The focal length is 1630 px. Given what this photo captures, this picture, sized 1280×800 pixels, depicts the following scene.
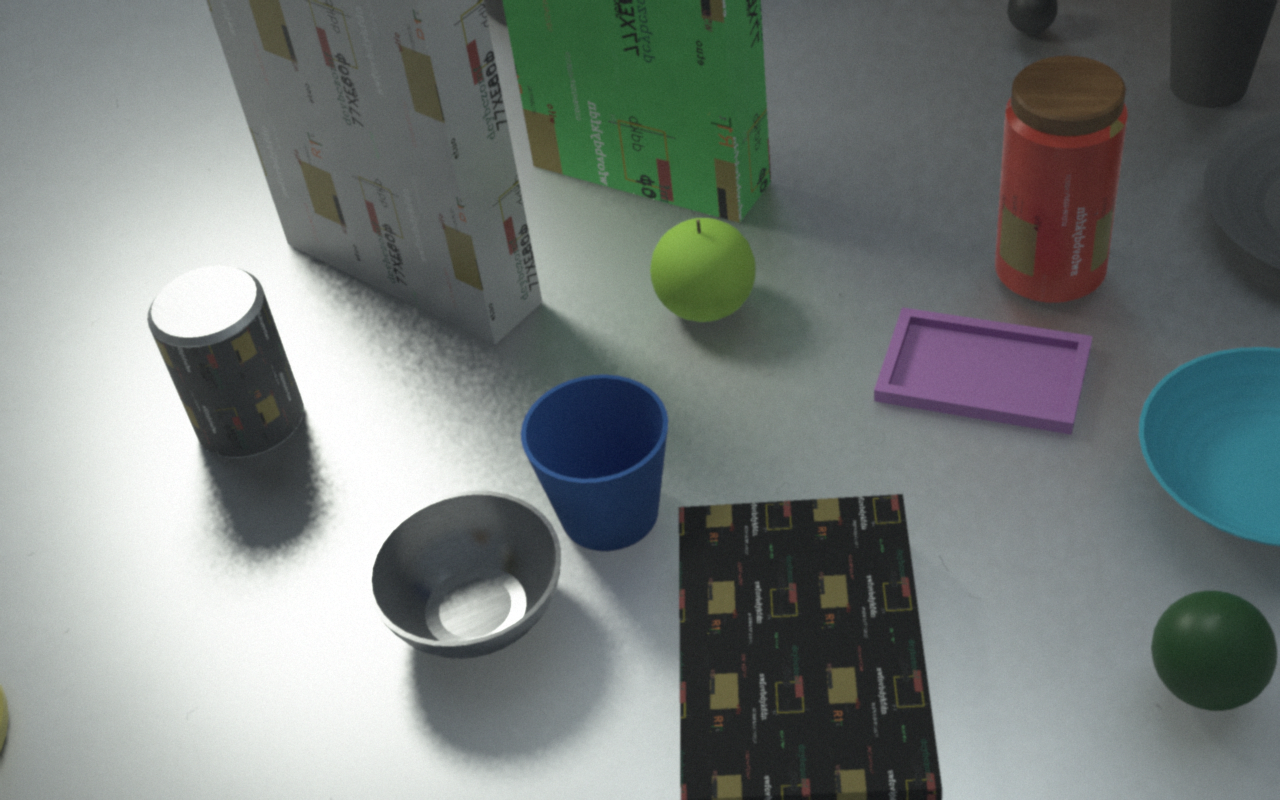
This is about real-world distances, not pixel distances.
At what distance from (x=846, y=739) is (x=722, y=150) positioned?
47.6cm

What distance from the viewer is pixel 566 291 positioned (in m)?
1.16

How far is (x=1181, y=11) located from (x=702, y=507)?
1.805 ft

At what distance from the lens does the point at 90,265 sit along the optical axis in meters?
1.24

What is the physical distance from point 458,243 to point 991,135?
1.410ft

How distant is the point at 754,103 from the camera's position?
1.15m

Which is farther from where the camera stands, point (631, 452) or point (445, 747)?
point (631, 452)

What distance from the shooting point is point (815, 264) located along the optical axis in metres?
1.15

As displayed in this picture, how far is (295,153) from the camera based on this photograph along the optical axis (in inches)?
44.67

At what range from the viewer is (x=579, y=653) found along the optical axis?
3.080ft

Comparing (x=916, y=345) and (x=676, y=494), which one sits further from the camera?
(x=916, y=345)

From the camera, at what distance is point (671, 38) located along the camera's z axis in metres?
1.10

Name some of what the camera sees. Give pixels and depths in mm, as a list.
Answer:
- jar (1060, 177): 1019 mm
- can (226, 361): 1013 mm

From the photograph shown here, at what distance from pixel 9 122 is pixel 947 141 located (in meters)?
0.79

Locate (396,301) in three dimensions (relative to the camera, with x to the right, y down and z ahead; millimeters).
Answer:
(-175, -71, 1172)

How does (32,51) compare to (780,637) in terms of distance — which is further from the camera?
(32,51)

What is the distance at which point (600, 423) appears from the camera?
1004mm

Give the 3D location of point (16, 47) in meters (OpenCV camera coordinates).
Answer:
(-0.562, -0.318, 1.471)
